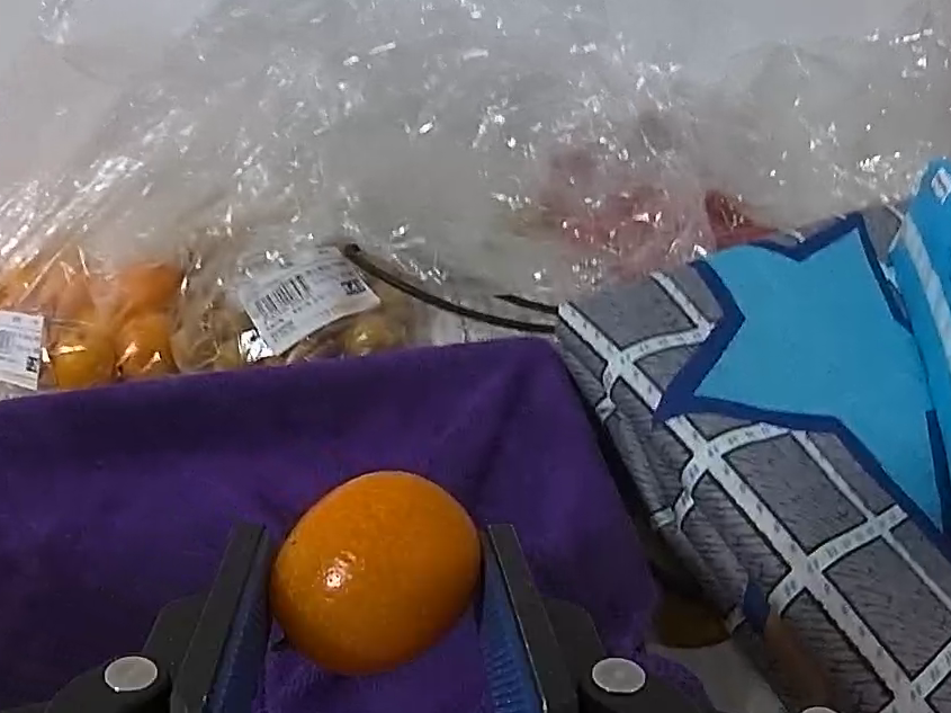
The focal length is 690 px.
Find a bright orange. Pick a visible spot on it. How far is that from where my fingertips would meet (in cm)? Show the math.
Where the fingertips would meet: at (381, 558), depth ~ 12.9 cm
Bright orange: at (376, 585), depth ~ 10.0 cm
Ahead = object depth - fingertip depth = 10.0 - 12.9 = -2.9 cm
Right of the fingertips ~ -0.1 cm
Down from the fingertips ~ -0.4 cm
Distance = sqrt(ahead**2 + right**2 + down**2) = sqrt((-2.9)**2 + (-0.1)**2 + (-0.4)**2) = 2.9 cm
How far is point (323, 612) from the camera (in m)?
0.099
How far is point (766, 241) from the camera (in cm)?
24.3
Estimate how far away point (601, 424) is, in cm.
22.3
